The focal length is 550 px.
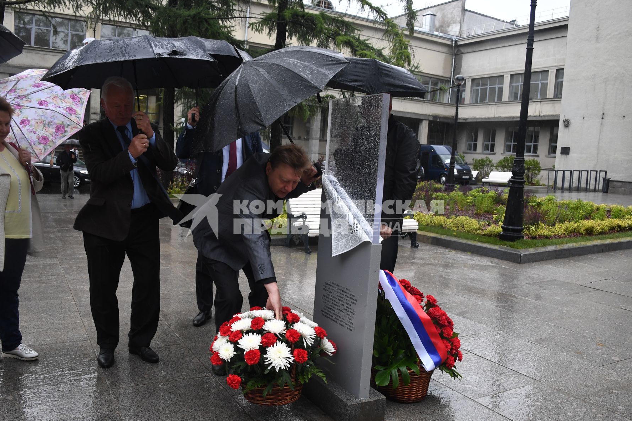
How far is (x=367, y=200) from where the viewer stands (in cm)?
332

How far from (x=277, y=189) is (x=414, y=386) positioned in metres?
1.56

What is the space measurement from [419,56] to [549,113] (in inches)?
437

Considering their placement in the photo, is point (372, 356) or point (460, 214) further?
point (460, 214)

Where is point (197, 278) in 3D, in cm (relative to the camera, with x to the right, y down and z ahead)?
(-112, 64, 517)

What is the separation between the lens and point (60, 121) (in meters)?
4.11

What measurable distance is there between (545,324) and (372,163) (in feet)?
10.7

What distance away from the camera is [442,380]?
4082 millimetres

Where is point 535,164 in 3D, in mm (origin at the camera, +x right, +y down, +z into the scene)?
(12338, -2603, 31319)

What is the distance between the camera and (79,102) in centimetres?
433

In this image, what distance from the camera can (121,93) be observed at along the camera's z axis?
376cm

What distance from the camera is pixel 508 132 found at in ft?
141

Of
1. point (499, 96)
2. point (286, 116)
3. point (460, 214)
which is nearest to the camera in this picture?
point (460, 214)

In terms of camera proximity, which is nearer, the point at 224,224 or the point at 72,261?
the point at 224,224

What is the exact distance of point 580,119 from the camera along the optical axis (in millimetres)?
28108

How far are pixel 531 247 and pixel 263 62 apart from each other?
22.9 ft

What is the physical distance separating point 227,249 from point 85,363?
1414mm

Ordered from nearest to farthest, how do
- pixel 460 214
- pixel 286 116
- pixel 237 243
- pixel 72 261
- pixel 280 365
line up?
pixel 280 365, pixel 237 243, pixel 72 261, pixel 460 214, pixel 286 116

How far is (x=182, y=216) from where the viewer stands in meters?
4.25

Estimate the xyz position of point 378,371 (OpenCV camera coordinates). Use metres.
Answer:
(0.40, 1.05, 3.57)

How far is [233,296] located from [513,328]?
2976 mm

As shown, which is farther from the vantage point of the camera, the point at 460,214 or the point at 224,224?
the point at 460,214

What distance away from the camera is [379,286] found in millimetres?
3743
